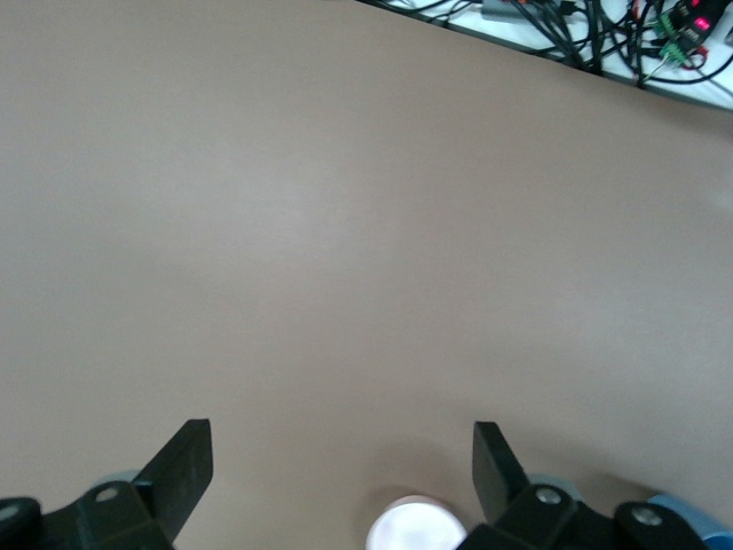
### how far pixel 596,409 from pixel 157,438
[a] 58.3 centimetres
[b] 100.0 centimetres
a

### What is the depth value of pixel 219,354?
[a] 105.6 centimetres
[b] 34.1 centimetres
[c] 60.0 centimetres
c

### If I'm looking through this camera, how far away is pixel 596,409?
[a] 81.6 centimetres
[b] 55.2 centimetres
[c] 120.4 centimetres
[d] 177.8 centimetres
b

### Next, the distance between pixel 397,508 and pixel 685,218.
[a] 220.5 centimetres
[b] 105.3 centimetres
[c] 50.3 centimetres
[d] 24.0 centimetres
c

### Give me the range from the camera to pixel 397,508.
[a] 54.9 centimetres
[b] 21.9 centimetres
[c] 34.7 centimetres
a

### Pixel 78,390: less than 39 centimetres from camera?
[a] Yes
[b] No
b

### is pixel 612,221 closer than 23 centimetres to the camera
[a] No
[b] Yes
a

